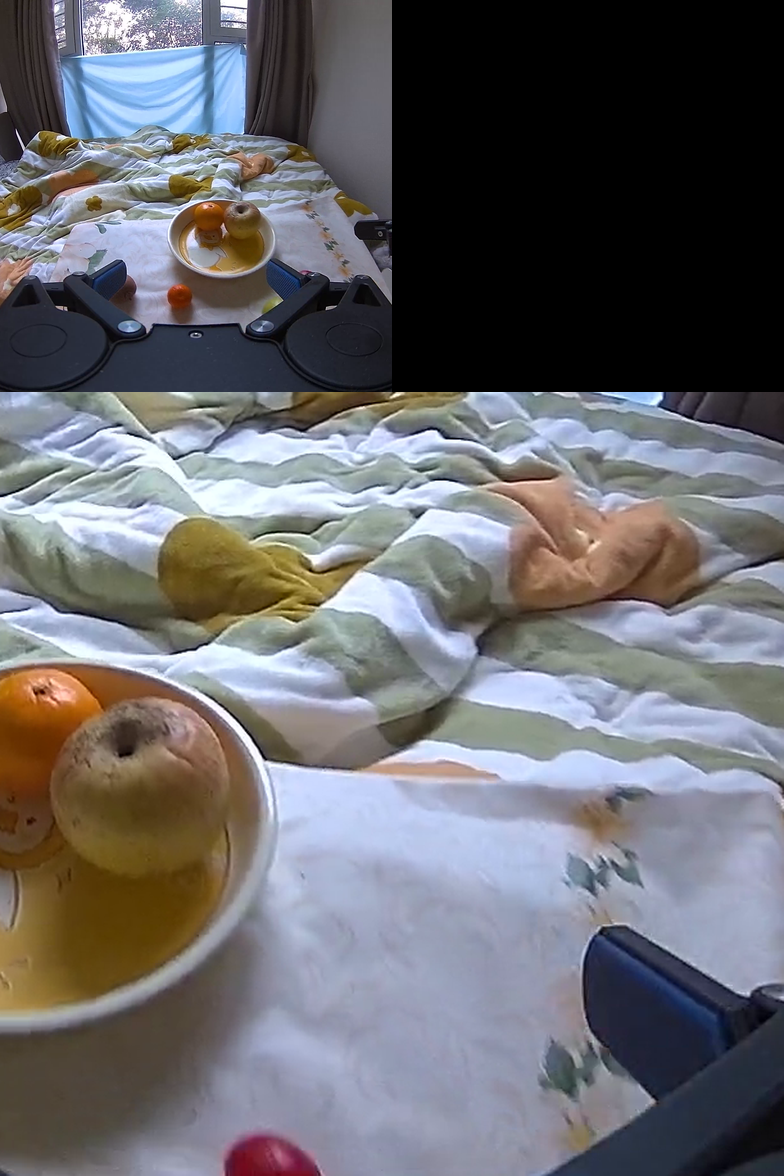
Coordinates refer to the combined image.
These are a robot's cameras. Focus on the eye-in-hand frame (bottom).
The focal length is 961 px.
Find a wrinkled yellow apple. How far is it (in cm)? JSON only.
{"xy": [140, 786], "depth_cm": 34.9}
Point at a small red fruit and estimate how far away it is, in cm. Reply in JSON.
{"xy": [271, 1164], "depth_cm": 28.1}
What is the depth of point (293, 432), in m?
1.126
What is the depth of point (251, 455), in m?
1.081
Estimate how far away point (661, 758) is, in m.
0.661
